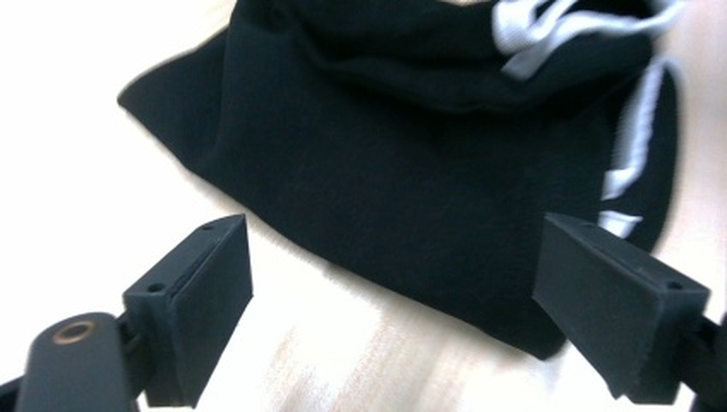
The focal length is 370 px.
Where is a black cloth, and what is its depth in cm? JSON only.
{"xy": [343, 110], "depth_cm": 18.0}
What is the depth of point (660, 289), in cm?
6.2
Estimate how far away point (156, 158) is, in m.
0.176
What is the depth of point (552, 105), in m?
0.175
